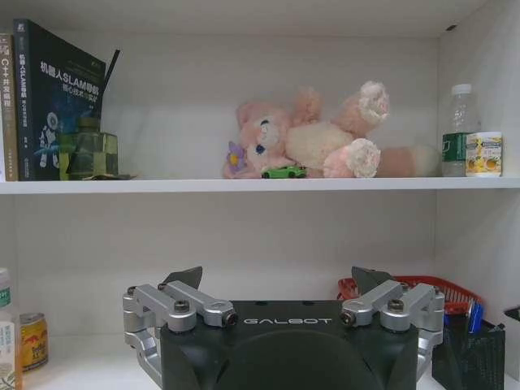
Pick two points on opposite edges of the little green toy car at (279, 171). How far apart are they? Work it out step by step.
Physical span ≈ 7.4 cm
Edge pixels: (264, 171), (305, 171)
Apparent span = 305 - 264 = 41 px
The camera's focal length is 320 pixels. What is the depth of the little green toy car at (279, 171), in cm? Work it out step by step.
Distance = focal length · physical span / apparent span = 320 · 7.4 / 41 = 57.8 cm
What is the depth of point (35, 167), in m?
0.519
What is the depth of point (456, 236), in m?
0.686
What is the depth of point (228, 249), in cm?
73.0
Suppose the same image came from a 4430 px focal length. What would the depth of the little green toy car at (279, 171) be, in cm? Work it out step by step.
Distance = focal length · physical span / apparent span = 4430 · 7.4 / 41 = 799.6 cm
